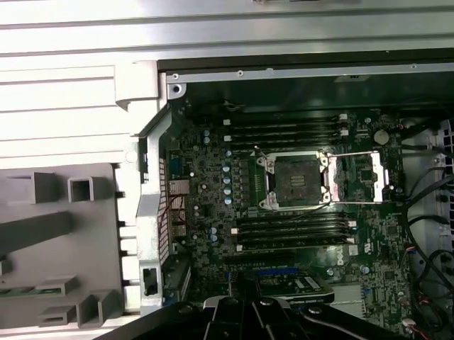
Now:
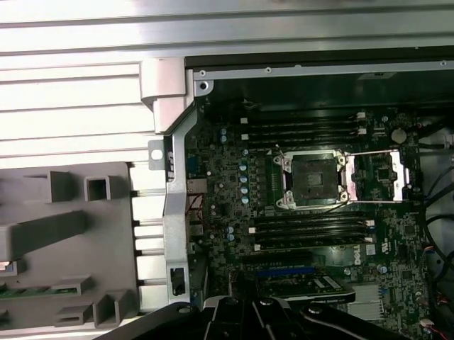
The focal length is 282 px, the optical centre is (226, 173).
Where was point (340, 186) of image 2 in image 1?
[322, 187]
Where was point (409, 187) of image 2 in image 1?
[391, 188]
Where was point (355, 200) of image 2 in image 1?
[338, 201]
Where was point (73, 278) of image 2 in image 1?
[58, 279]
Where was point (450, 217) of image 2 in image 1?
[433, 218]
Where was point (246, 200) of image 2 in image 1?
[229, 201]
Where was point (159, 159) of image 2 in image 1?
[134, 161]
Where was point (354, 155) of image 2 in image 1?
[336, 156]
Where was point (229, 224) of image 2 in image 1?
[212, 224]
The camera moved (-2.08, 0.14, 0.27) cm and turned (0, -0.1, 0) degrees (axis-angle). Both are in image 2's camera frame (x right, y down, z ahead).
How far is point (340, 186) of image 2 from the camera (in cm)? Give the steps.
In image 1: (322, 187)
Lens distortion: small
Corrected for the turn = (322, 187) rotated by (0, 0.1, 0) degrees = (323, 187)
Shift in x = 323 - 340 = -17 px
Pixels from centre = 323 - 226 = 97 px
Depth = (focal length × move right - pixels from centre × move ahead) / shift = (282 × (-2.08) - 97 × 0.27) / (-17) = (-586.56 - 26.19) / (-17) = -612.75 / (-17) = 36.0 cm
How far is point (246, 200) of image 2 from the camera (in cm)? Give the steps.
In image 1: (229, 201)
Lens distortion: small
Corrected for the turn = (229, 201) rotated by (0, 0.1, 0) degrees = (229, 201)
Shift in x = 229 - 246 = -17 px
Pixels from centre = 229 - 226 = 3 px
Depth = (focal length × move right - pixels from centre × move ahead) / shift = (282 × (-2.08) - 3 × 0.27) / (-17) = (-586.56 - 0.81) / (-17) = -587.37 / (-17) = 34.6 cm
